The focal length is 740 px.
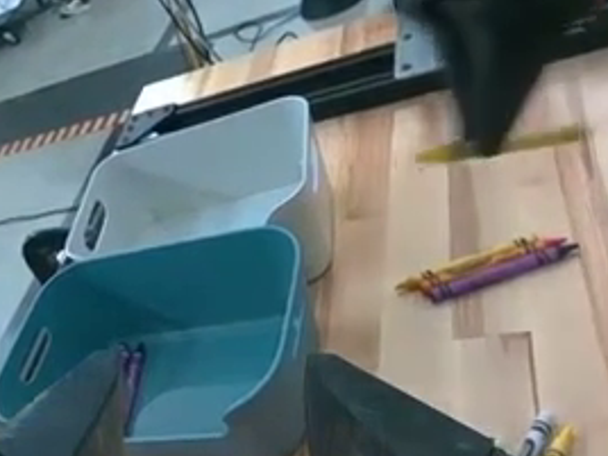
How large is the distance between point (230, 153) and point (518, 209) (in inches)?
8.96

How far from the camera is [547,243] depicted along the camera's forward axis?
0.49 m

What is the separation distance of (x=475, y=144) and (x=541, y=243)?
16.1 centimetres

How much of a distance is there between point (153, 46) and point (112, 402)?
3362 millimetres

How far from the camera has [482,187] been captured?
0.57 metres

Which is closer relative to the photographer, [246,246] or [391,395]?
[391,395]

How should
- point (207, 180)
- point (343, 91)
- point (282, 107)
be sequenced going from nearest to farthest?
1. point (282, 107)
2. point (207, 180)
3. point (343, 91)

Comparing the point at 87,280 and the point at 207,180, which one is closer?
the point at 87,280

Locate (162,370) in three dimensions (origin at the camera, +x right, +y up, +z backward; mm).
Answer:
(-104, -104, -523)

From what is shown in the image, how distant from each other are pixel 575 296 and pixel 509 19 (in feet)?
0.68

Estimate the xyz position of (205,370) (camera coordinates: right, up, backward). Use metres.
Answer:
(-0.070, -0.100, -0.509)

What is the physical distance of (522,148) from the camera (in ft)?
1.91

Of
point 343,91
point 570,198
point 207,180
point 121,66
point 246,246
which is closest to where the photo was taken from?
point 246,246

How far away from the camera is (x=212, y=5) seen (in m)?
3.37

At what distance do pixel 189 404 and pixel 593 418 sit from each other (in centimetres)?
23.8

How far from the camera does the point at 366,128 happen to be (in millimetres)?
673

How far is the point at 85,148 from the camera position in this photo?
2784mm

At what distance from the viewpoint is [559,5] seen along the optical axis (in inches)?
12.66

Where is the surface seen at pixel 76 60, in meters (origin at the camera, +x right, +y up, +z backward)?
(-1.122, 0.831, -3.501)

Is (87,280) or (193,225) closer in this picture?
(87,280)

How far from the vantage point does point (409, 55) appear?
69.3 centimetres

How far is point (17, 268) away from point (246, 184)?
1.92m

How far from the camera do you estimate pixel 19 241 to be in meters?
2.45
